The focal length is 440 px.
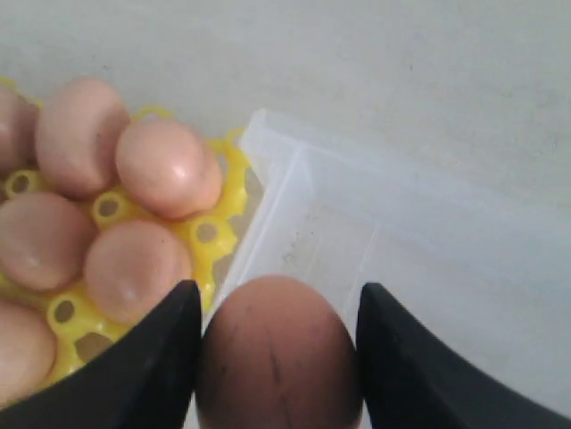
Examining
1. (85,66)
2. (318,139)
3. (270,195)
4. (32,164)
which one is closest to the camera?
(270,195)

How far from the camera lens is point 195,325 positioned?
0.360 ft

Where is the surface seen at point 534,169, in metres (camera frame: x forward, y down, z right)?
(0.229, -0.014, 0.129)

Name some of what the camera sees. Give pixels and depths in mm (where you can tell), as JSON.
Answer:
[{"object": "clear box", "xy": [294, 147]}, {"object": "speckled brown egg", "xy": [279, 357], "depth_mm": 93}, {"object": "yellow tray", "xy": [211, 235], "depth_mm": 189}]

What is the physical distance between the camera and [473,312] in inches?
8.28

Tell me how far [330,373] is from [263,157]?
10.1 centimetres

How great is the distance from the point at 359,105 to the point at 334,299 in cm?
11.1

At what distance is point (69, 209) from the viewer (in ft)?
0.605

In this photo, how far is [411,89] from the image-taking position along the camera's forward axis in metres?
0.253

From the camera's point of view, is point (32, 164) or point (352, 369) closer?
point (352, 369)

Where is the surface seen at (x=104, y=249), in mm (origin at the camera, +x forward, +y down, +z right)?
(168, 21, -68)

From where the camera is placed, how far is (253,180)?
8.66 inches

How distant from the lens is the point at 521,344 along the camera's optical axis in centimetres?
20.4

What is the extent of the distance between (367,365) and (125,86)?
0.776 feet

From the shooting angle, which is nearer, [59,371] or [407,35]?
[59,371]

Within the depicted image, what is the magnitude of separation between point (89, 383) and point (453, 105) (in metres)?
0.230

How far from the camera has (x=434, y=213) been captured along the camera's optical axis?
0.228 meters

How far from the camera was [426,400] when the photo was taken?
0.072 meters
